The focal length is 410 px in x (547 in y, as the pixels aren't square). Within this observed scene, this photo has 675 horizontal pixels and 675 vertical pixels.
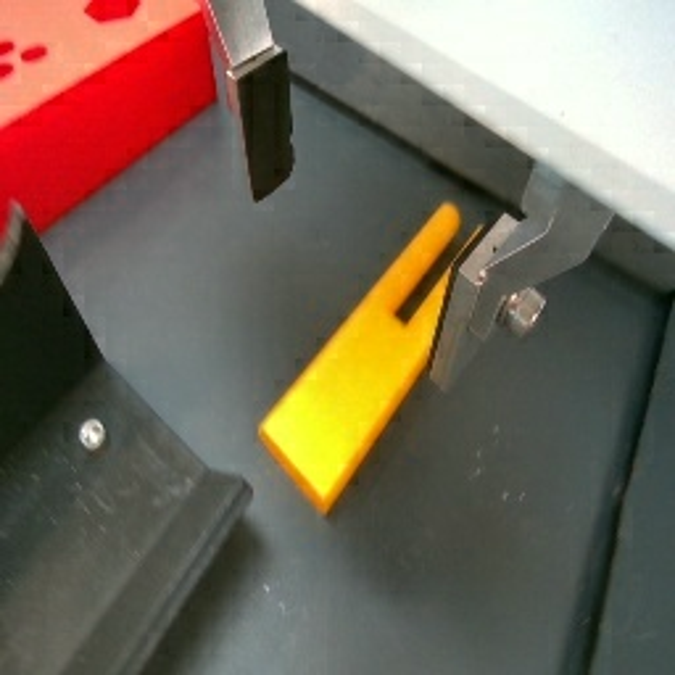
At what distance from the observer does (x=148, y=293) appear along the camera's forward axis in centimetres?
22.4

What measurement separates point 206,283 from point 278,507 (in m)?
0.10

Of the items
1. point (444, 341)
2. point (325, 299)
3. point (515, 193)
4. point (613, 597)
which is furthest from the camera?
point (515, 193)

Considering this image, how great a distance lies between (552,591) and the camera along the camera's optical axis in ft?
0.54

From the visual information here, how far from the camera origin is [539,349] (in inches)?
8.48

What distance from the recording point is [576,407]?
0.658ft

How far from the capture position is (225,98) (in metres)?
0.31

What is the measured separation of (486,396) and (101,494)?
17.6cm

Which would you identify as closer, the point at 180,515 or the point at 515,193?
the point at 180,515

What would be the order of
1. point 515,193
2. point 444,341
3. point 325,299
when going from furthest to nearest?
point 515,193 > point 325,299 > point 444,341

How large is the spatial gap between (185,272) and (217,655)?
14.6cm

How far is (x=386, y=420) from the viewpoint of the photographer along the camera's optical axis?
18.5cm

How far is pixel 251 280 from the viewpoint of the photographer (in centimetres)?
23.0

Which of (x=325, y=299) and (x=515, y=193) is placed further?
(x=515, y=193)

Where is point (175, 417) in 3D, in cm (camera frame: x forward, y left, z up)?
(19.2, 7.2, -2.8)

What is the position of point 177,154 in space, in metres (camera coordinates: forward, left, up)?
(0.278, 0.103, 0.093)

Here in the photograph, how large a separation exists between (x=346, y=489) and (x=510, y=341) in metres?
0.11

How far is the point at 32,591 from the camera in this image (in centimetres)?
15.1

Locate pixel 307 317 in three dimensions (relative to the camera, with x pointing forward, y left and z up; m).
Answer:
(0.220, 0.012, 0.008)

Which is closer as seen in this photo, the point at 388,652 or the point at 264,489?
the point at 388,652

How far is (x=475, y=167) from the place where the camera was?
0.26 meters

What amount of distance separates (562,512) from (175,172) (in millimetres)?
263

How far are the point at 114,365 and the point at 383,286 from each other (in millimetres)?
138
